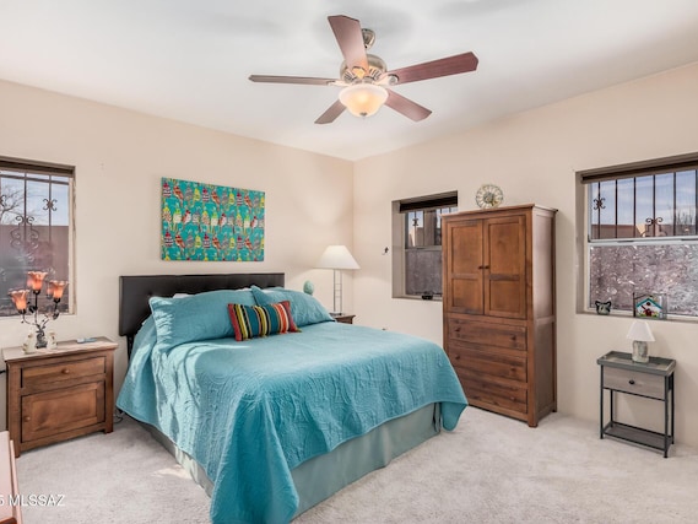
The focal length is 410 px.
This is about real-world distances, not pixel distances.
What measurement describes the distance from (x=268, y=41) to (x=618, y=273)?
3190mm

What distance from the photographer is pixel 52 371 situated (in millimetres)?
2911

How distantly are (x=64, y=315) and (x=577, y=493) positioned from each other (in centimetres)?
382

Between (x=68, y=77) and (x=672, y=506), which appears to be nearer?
(x=672, y=506)

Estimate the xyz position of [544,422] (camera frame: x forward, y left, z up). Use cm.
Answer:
(335, -159, -131)

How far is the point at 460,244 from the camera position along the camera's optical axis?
3787 mm

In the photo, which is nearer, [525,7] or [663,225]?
[525,7]

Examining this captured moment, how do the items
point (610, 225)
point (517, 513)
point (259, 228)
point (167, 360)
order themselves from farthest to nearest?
point (259, 228)
point (610, 225)
point (167, 360)
point (517, 513)

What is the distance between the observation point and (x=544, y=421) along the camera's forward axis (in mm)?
3373

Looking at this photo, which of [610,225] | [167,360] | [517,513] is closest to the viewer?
[517,513]

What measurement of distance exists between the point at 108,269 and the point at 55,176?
0.84 meters

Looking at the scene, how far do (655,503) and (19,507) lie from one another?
2.87 m

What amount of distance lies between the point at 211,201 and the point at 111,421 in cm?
209

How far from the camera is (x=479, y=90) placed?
10.6 ft

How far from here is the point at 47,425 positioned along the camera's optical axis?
290 centimetres

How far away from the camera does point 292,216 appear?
4798 millimetres

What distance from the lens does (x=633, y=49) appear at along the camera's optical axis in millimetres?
2625

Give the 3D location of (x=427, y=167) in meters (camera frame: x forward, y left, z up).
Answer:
(4.58, -0.87, 1.05)

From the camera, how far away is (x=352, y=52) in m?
2.04

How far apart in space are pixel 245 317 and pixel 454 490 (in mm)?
1845

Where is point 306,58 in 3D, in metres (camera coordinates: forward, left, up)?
(2.72, 0.28, 1.34)

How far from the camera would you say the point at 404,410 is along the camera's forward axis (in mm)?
2712

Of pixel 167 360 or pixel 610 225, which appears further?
pixel 610 225
